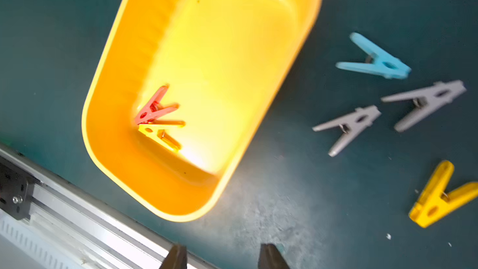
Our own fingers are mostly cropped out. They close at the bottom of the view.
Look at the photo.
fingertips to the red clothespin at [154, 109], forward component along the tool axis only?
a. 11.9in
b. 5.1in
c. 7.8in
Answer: c.
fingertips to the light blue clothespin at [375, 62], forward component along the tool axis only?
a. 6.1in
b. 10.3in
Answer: a.
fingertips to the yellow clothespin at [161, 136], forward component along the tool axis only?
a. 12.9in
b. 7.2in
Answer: b.
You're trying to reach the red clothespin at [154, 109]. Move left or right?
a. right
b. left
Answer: b.
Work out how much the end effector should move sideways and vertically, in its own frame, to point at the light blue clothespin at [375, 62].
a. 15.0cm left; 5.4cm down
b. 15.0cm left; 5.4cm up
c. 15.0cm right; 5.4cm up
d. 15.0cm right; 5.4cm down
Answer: c.
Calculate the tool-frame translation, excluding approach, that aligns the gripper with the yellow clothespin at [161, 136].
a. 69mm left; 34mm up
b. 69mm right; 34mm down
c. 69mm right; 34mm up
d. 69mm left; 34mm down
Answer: d.
